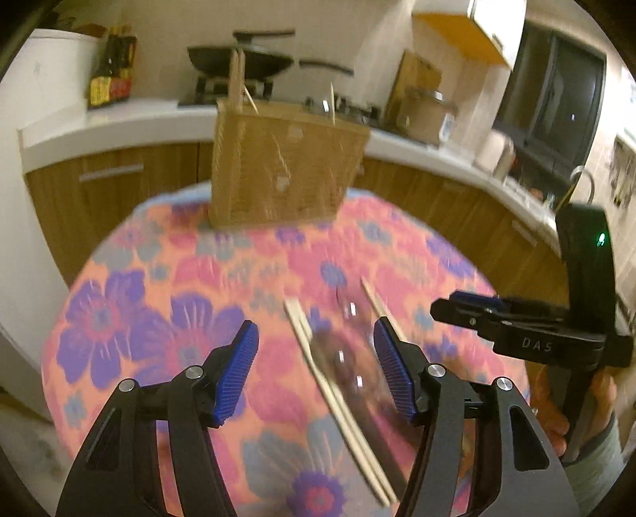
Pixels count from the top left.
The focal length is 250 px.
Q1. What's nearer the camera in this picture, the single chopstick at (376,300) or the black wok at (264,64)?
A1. single chopstick

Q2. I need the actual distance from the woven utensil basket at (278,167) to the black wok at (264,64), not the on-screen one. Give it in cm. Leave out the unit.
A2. 45.7

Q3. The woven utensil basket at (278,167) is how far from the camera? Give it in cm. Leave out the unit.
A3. 25.2

